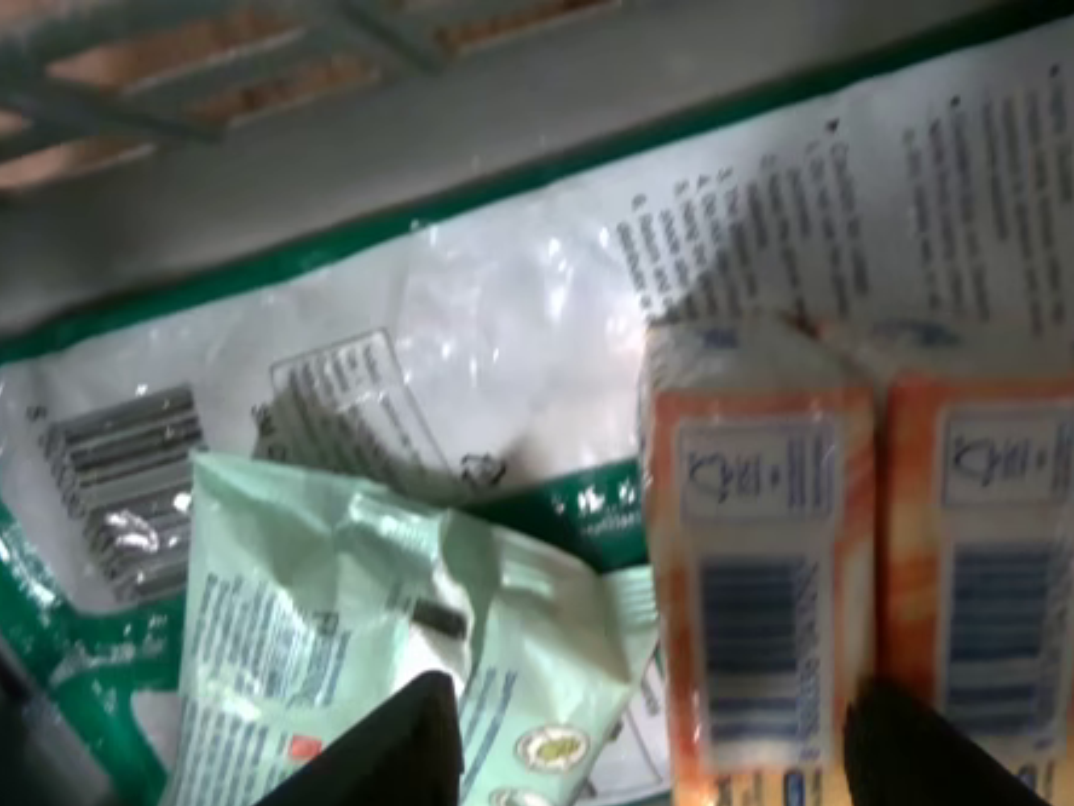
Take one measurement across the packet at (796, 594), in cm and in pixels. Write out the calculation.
True size ≈ 2.4 cm
Edge pixels: (658, 596), (871, 593)
Size in pixels = √((871 − 658)² + (596 − 593)²) = 213 px
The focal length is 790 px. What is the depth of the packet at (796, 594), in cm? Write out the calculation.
Depth = focal length × true size / size in pixels = 790 × 2.4 / 213 = 8.9 cm
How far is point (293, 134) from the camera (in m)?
0.12
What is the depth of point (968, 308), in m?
0.13
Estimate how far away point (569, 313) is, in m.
0.13
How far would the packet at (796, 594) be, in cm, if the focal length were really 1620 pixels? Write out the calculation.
Depth = focal length × true size / size in pixels = 1620 × 2.4 / 213 = 18.3 cm
